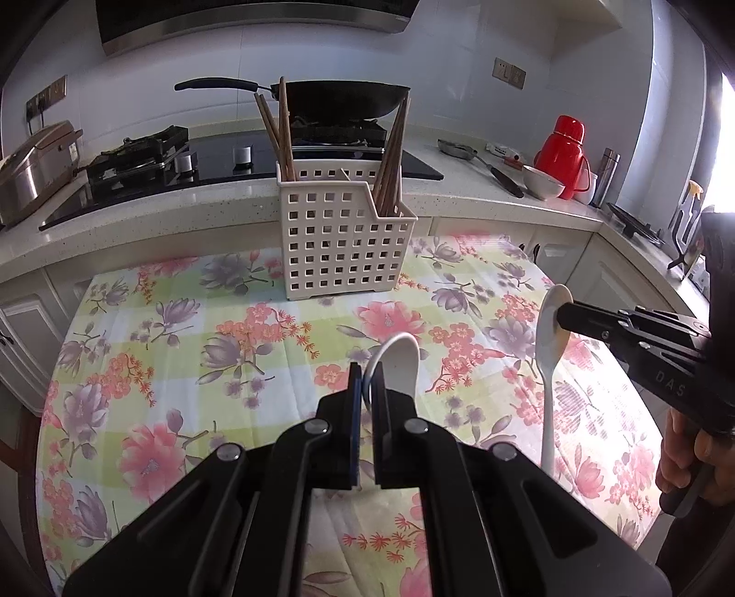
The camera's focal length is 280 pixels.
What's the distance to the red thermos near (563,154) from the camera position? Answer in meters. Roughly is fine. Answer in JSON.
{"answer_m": 0.55}

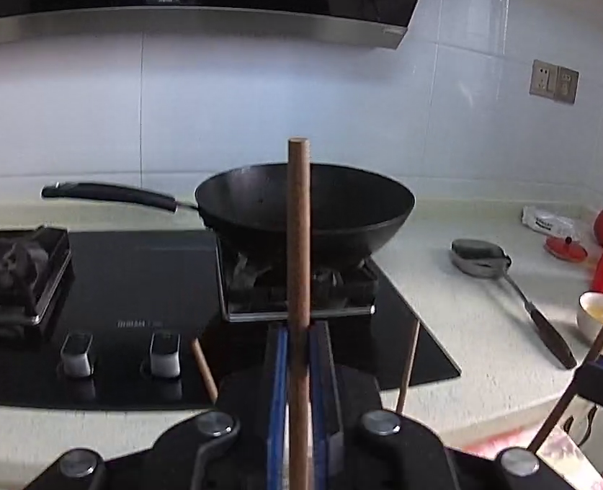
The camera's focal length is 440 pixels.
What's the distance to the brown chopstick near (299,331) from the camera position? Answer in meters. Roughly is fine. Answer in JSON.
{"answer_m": 0.12}

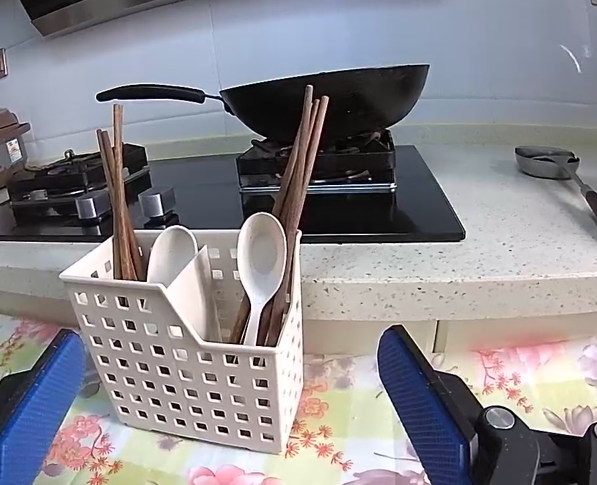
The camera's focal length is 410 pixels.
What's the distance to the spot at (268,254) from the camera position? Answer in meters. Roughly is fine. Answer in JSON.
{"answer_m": 0.27}

